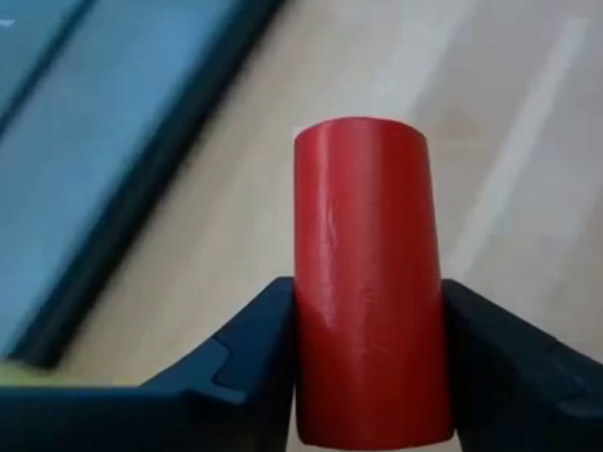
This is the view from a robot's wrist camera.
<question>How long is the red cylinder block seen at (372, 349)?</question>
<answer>5.9 cm</answer>
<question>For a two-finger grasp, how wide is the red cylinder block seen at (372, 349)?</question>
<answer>2.7 cm</answer>
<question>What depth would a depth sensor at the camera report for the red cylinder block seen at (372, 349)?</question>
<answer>8.2 cm</answer>
